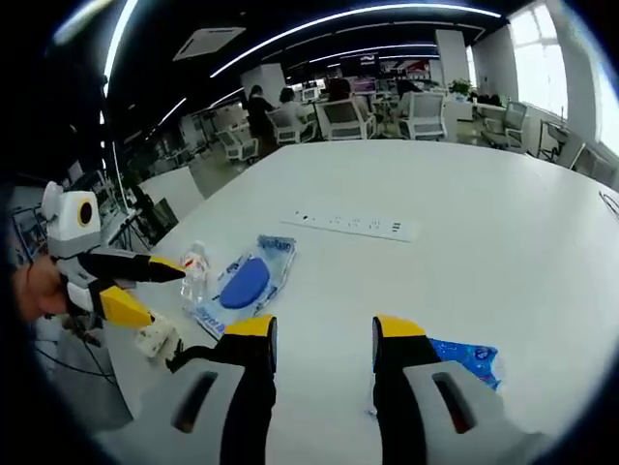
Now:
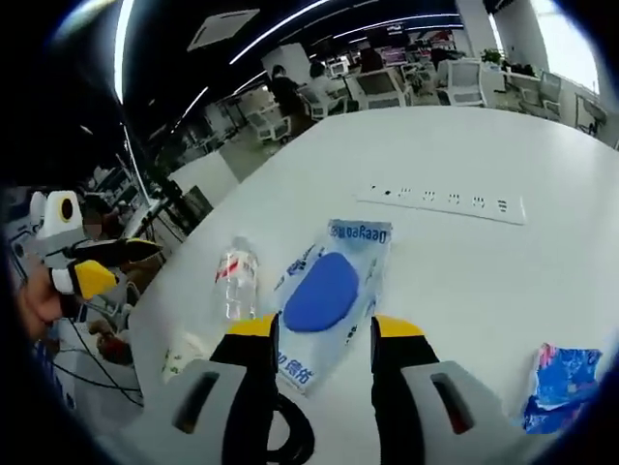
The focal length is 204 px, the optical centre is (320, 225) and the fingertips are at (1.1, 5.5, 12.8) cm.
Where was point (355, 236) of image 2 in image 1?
[271, 247]
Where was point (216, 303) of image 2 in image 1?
[174, 286]
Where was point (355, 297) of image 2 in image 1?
[264, 287]
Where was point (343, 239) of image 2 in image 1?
[264, 249]
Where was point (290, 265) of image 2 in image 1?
[228, 266]
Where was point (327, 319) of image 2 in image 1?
[245, 300]
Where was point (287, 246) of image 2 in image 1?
[229, 252]
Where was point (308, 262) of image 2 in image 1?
[240, 264]
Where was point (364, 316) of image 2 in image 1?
[266, 298]
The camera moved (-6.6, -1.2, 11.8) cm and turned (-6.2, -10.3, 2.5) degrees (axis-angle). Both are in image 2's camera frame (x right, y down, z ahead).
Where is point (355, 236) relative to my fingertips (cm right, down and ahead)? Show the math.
In image 1: (271, 247)
Lens distortion: small
With the camera's turn undone = (271, 247) rotated by (6.2, 10.3, -2.5) degrees = (309, 226)
Shift in x = 309 - 355 = -46 px
Pixels from centre = 309 - 320 = -11 px
Depth = (focal length * move right - pixels from centre * move ahead) / shift = (204 * (-6.6) - (-11) * 11.8) / (-46) = (-1346.4 - (-129.8)) / (-46) = -1216.6 / (-46) = 26.4 cm
Right of the camera = (x - centre x) * depth / focal length = (355 - 320) * 26.4 / 204 = 4.5 cm
Down from the camera = (y - centre y) * depth / focal length = (236 - 225) * 26.4 / 204 = 1.4 cm
Offset = (right, down, depth) - fingertips = (4.5, 1.4, 26.4) - (1.1, 5.5, 12.8) = (3.4, -4.1, 13.6) cm
Would the fingertips close on that exact spot? no
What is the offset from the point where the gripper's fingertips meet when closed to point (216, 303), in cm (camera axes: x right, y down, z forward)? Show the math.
In image 1: (174, 286)
Lens distortion: too large to triangulate
Depth by eye: about 22.6 cm
Right of the camera: about -13.5 cm
Down from the camera: about 10.1 cm
Offset = (right, down, depth) - fingertips = (-13.5, 10.1, 22.6) - (1.1, 5.5, 12.8) = (-14.6, 4.6, 9.8) cm
Would the fingertips close on that exact spot? no
